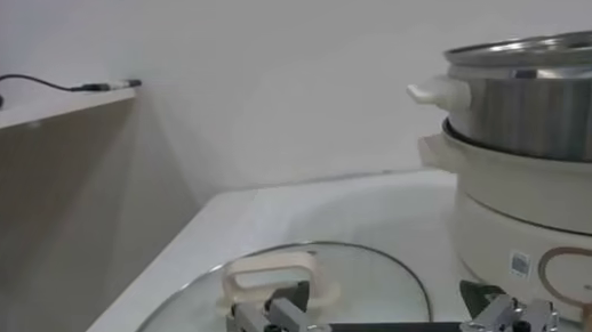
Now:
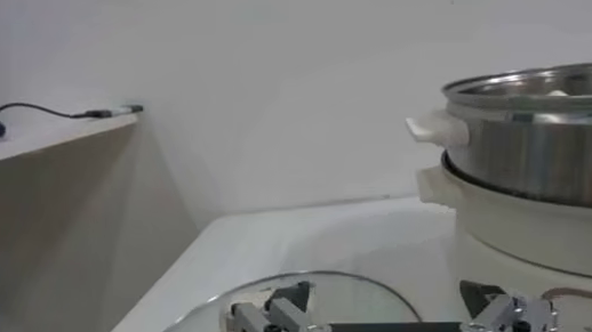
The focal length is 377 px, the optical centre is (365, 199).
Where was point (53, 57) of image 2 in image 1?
[47, 29]
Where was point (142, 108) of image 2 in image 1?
[140, 83]
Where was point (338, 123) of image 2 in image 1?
[339, 97]
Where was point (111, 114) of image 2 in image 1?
[109, 88]
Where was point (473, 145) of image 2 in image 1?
[475, 106]
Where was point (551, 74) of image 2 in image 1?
[554, 42]
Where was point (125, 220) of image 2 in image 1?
[125, 197]
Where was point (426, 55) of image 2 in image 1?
[427, 26]
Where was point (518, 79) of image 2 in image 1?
[520, 47]
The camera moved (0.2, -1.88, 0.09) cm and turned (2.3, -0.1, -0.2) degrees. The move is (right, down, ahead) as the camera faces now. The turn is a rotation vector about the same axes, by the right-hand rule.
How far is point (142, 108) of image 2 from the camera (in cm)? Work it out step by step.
In image 1: (140, 83)
Lens distortion: small
Without the rotation = (140, 83) rotated by (-2.3, 0.1, 0.2) degrees = (144, 99)
Parallax in y = 99 - 108 = -9 px, too small to triangulate
Depth ≈ 64.7 cm
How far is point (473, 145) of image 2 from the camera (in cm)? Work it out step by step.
In image 1: (475, 106)
Lens distortion: small
Without the rotation = (475, 106) rotated by (-2.3, 0.1, 0.2) degrees = (475, 122)
Parallax in y = 122 - 145 = -23 px
Pixels from centre = 122 - 199 = -77 px
Depth = (focal length × move down - pixels from centre × move ahead) / parallax = (377 × (-1.88) - (-77) × 0.09) / (-23) = (-708.76 - (-6.93)) / (-23) = -701.83 / (-23) = 30.5 cm
